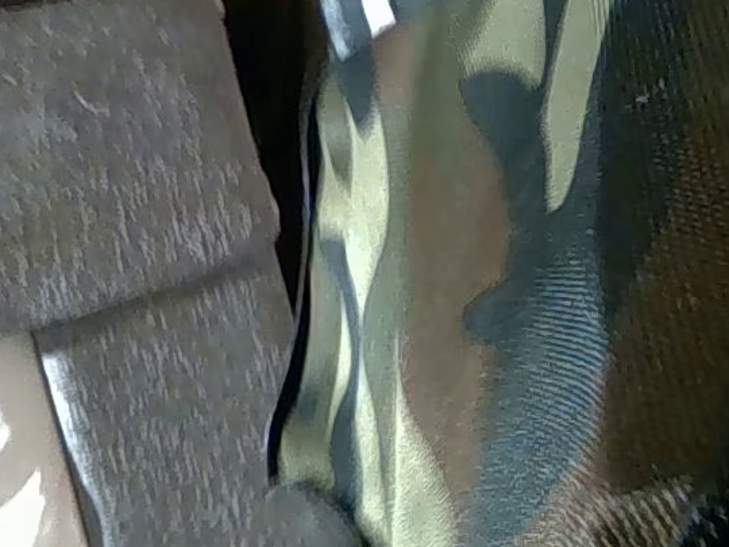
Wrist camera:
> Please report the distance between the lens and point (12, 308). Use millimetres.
Around 625 mm.
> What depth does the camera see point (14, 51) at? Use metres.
Around 0.62 m.
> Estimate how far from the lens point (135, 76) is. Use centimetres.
Roughly 66 cm from the viewpoint.
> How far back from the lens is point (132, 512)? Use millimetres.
694 mm or so.
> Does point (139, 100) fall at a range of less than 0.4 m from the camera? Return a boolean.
false
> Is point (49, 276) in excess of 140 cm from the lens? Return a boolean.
false
